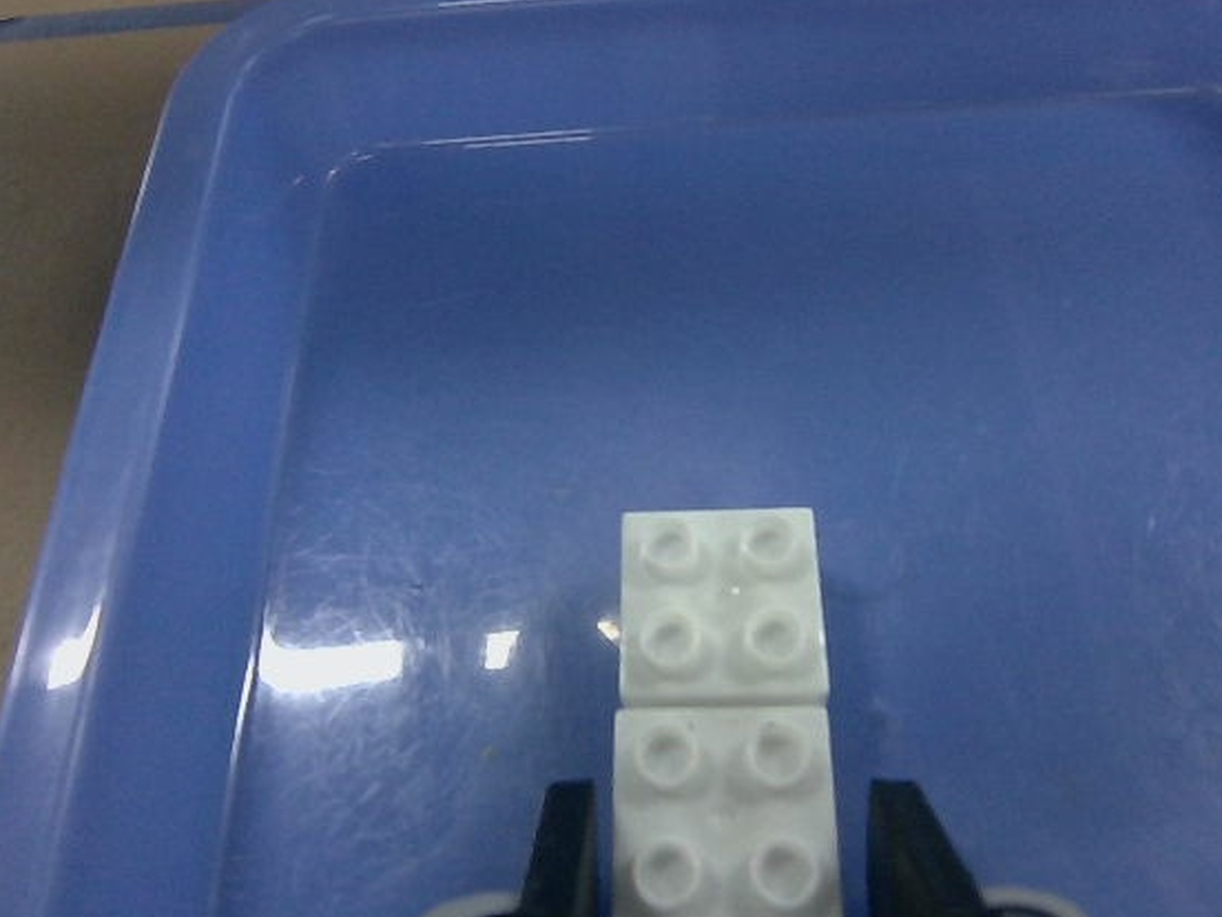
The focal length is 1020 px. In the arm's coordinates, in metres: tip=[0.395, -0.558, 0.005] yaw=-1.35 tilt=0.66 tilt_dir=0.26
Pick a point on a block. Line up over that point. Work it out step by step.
Block: pixel (722, 794)
Where the gripper would land: (733, 849)
Error right in the image ≈ -0.001 m
Error up in the image ≈ 0.004 m
Image right, in the arm's axes = (cos(yaw), sin(yaw)) = (cos(-1.35), sin(-1.35)) = (0.219, -0.976)
Image up, in the arm's axes = (-sin(yaw), cos(yaw)) = (0.976, 0.219)
Move = error right * image right + error up * image up = -0.001 * (0.219, -0.976) + 0.004 * (0.976, 0.219) = (0.004, 0.002) m
Goal = tip + move = (0.395, -0.558) + (0.004, 0.002) = (0.399, -0.556) m
Distance to move = sqrt(0.004^2 + 0.002^2) = 0.004 m
Lined up before the move (within 0.02 m)? 0.004 < 0.02, so yes
